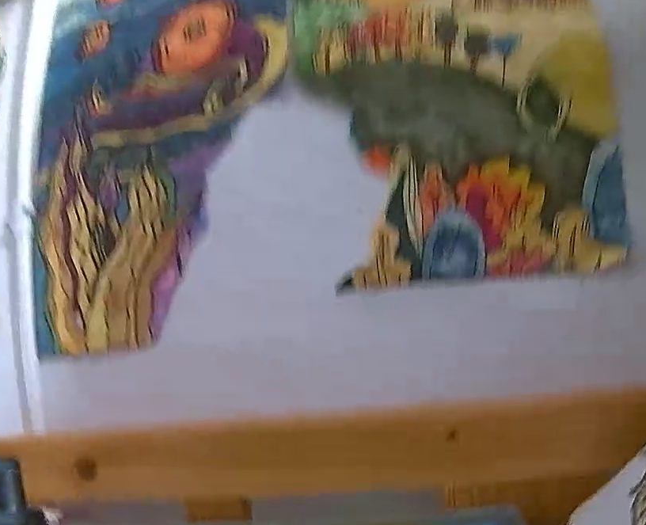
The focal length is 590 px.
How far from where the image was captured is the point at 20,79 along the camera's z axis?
1.825 ft

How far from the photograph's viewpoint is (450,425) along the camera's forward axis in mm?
380

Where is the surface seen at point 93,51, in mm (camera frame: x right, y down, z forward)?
(-230, -220, 541)

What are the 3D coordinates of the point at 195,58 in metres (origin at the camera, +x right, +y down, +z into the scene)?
(-0.119, -0.191, 0.519)

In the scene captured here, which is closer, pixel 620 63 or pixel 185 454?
pixel 185 454

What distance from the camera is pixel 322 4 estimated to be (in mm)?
502

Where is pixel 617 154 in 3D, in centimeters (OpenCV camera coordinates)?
(23.8, -9.9, 44.4)

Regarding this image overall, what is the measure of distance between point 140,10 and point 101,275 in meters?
0.27

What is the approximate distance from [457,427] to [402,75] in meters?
0.29

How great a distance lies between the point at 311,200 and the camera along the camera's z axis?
486mm

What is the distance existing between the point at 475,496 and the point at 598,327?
0.17m

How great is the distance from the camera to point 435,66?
47.6 centimetres

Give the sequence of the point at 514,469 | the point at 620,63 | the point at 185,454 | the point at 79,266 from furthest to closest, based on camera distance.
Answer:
the point at 79,266 → the point at 620,63 → the point at 185,454 → the point at 514,469

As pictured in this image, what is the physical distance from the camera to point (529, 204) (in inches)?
17.93

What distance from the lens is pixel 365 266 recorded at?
473 mm

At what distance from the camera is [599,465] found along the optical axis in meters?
0.36

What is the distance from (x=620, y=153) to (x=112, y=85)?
0.46 metres

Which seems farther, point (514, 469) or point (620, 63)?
point (620, 63)

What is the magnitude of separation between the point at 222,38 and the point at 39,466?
40.3 centimetres

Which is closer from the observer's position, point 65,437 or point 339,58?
point 65,437

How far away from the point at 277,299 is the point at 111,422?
190 millimetres

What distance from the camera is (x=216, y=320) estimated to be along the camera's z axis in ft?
1.61

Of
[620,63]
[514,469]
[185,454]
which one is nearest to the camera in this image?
[514,469]
